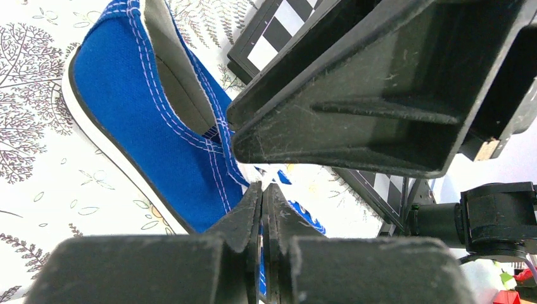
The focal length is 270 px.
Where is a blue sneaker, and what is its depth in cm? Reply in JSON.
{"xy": [148, 101], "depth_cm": 13.2}
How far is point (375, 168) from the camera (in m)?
0.104
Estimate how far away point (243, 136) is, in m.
0.098
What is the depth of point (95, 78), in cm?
13.0
